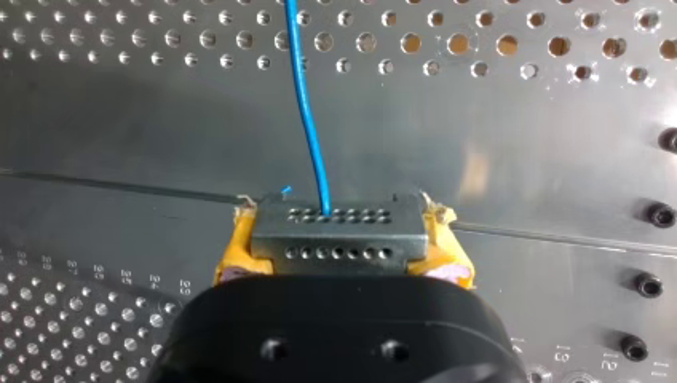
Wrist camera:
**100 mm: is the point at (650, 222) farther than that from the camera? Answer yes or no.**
Yes

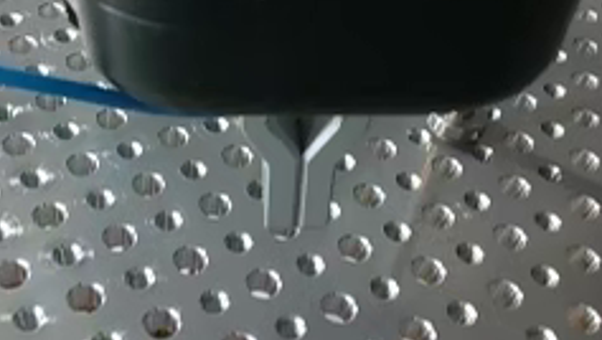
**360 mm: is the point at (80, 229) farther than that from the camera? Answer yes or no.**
No

